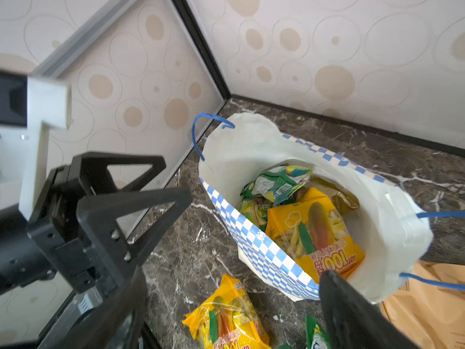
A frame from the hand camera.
Where would the paper bag seen at (444, 318) land, bottom or top, once the image is given a quarter-turn counterclockwise? -> Top
If someone blew on the paper bag seen at (444, 318) from the side facing the middle of the photo, which way would it drift in the image, right or left? -> Right
